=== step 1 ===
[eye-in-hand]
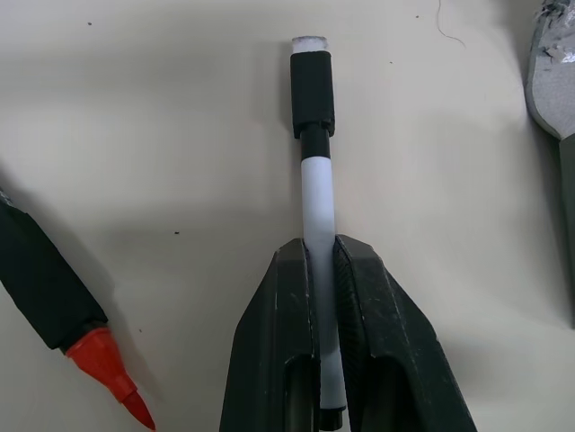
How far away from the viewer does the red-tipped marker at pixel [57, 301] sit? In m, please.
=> 0.095 m
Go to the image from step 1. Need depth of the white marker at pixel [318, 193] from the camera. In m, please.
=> 0.098 m
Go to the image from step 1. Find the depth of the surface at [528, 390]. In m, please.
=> 0.094 m
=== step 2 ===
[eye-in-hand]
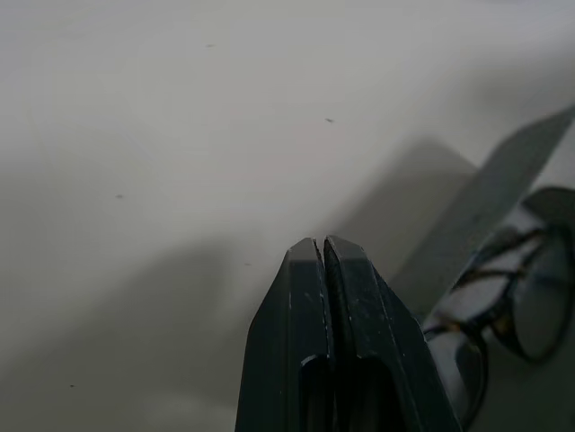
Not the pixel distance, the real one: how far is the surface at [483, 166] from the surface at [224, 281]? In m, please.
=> 0.138 m
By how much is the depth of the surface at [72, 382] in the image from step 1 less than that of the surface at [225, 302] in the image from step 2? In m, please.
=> 0.037 m
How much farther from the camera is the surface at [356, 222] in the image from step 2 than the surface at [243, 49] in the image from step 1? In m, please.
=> 0.039 m
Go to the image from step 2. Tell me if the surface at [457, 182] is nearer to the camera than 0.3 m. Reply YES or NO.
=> YES
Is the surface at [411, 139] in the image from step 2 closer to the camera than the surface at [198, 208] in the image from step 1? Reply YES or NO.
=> NO
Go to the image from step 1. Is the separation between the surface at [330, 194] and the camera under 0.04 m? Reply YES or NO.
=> NO
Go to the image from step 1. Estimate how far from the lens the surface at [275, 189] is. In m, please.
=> 0.106 m
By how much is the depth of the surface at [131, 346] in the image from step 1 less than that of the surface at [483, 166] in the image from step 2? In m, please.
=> 0.078 m
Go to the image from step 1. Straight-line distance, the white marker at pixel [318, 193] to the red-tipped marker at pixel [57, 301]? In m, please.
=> 0.077 m
